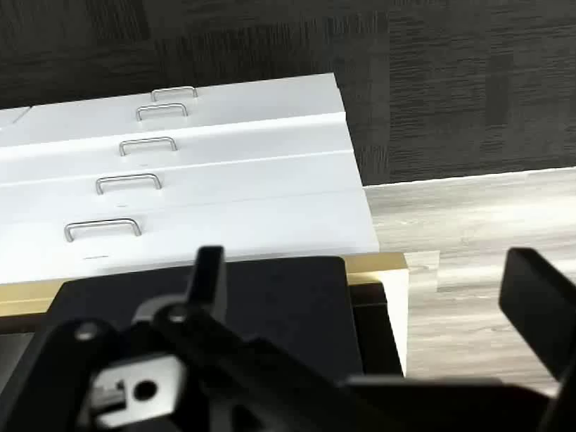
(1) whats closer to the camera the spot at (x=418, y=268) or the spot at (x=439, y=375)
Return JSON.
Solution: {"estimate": "spot at (x=418, y=268)"}
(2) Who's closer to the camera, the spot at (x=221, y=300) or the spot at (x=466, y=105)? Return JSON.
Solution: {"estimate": "spot at (x=221, y=300)"}
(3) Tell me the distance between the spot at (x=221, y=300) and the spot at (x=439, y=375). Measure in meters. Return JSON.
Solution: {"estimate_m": 2.18}
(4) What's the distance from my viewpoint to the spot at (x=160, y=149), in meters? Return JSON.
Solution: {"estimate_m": 1.01}
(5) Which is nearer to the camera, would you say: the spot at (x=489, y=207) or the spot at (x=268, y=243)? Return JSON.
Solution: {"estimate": "spot at (x=268, y=243)"}
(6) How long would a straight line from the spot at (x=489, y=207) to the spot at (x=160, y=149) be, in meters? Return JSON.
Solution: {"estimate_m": 1.12}
